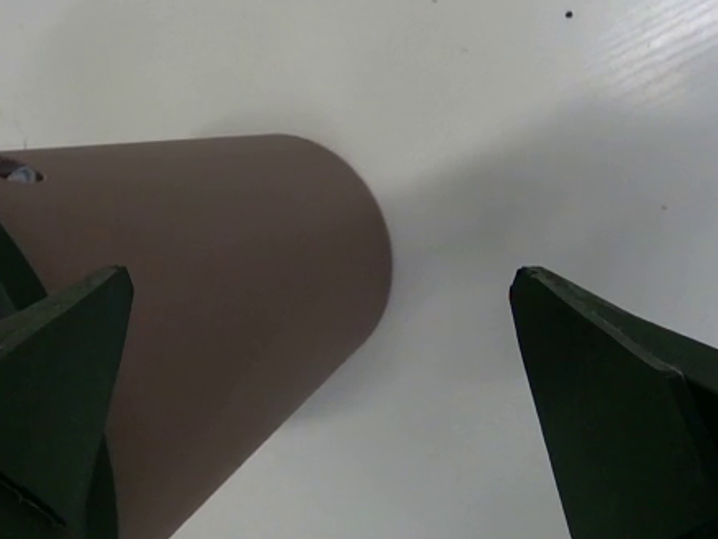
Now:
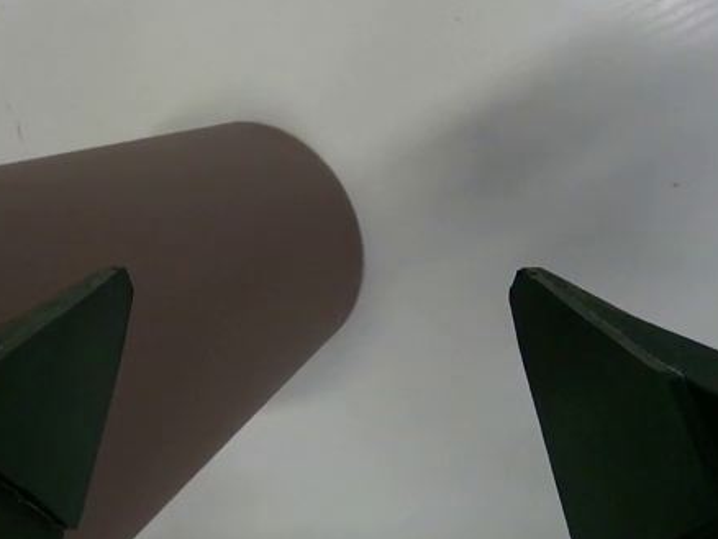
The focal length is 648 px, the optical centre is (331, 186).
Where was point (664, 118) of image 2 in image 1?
[655, 146]
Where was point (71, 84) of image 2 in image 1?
[82, 103]
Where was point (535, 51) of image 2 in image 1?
[537, 82]
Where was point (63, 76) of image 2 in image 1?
[75, 95]
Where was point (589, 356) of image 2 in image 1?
on the gripper
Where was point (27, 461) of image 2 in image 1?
on the gripper
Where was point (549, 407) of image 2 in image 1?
on the gripper
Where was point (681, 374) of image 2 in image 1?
on the gripper
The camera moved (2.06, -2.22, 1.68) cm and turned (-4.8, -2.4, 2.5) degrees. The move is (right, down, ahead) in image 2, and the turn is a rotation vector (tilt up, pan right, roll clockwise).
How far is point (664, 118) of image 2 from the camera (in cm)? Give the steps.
In image 1: (655, 146)
Lens distortion: small
Without the rotation = (655, 146) rotated by (4.8, 2.4, -2.5) degrees = (690, 74)
Shift in y = 74 - 118 = -44 px
Pixels from centre = 74 - 186 = -112 px
Depth = (focal length × move down - pixels from centre × move ahead) / shift = (648 × (-2.22) - (-112) × 1.68) / (-44) = (-1438.56 - (-188.16)) / (-44) = -1250.4 / (-44) = 28.4 cm
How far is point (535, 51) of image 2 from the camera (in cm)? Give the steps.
In image 1: (537, 82)
Lens distortion: small
Without the rotation = (537, 82) rotated by (4.8, 2.4, -2.5) degrees = (565, 14)
Shift in y = 14 - 51 = -37 px
Pixels from centre = 14 - 186 = -172 px
Depth = (focal length × move down - pixels from centre × move ahead) / shift = (648 × (-2.22) - (-172) × 1.68) / (-37) = (-1438.56 - (-288.96)) / (-37) = -1149.6 / (-37) = 31.1 cm
